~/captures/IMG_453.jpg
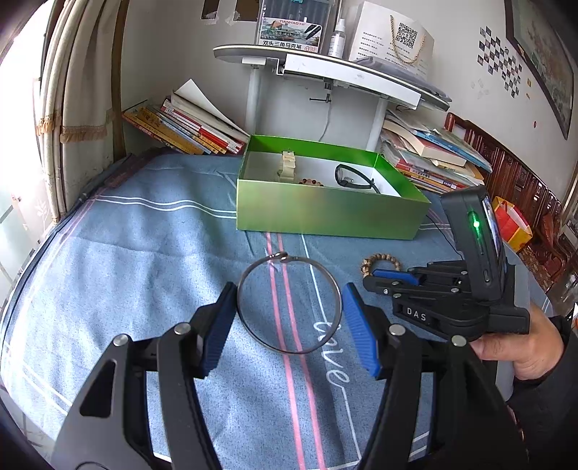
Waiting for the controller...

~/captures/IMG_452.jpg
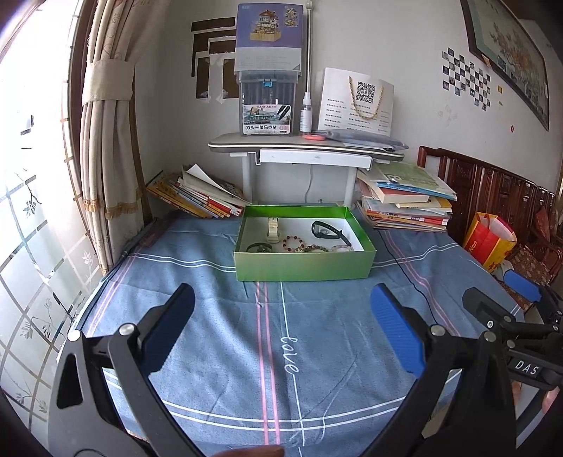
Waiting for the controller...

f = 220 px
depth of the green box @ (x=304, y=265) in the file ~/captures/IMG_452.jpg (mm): 402
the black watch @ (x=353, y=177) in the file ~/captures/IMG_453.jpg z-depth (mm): 456
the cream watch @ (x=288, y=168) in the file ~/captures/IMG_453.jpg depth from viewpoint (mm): 360
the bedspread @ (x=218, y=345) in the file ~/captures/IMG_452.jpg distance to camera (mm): 289
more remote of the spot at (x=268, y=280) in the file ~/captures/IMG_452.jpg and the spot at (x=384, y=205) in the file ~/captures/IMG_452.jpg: spot at (x=384, y=205) in the file ~/captures/IMG_452.jpg
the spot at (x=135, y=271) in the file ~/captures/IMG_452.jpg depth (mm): 411
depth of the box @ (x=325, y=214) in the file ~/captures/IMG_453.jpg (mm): 278
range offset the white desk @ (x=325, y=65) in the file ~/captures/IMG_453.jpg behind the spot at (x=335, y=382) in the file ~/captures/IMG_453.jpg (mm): 116
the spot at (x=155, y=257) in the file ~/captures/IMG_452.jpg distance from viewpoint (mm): 460
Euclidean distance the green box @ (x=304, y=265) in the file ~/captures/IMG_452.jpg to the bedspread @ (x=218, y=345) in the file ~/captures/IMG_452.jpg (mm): 212
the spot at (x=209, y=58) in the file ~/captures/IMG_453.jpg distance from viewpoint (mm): 433
